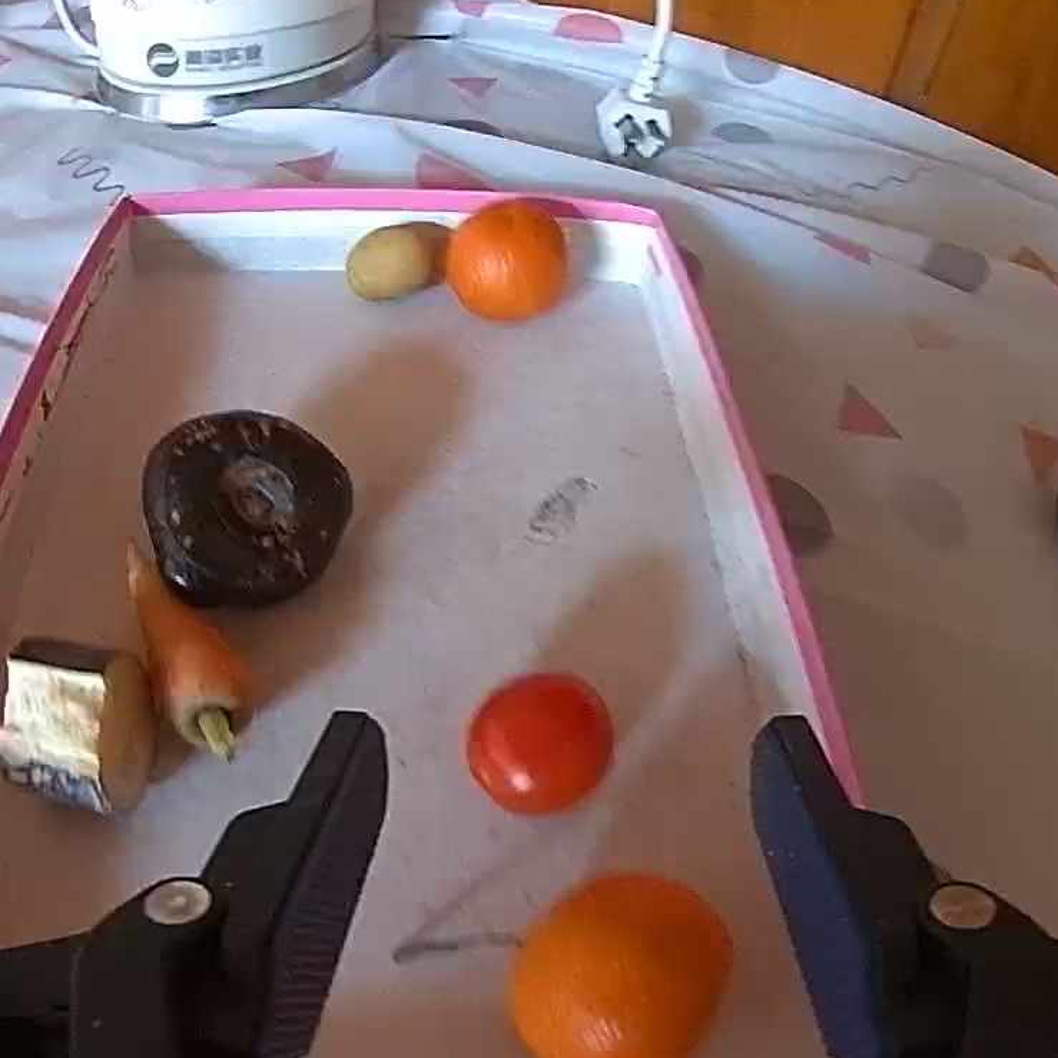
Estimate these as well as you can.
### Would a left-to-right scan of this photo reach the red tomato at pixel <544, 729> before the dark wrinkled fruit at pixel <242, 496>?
No

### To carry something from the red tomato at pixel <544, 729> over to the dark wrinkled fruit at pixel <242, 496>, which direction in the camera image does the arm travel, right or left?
Left

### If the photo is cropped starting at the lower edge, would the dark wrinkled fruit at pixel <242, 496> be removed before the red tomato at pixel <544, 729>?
No

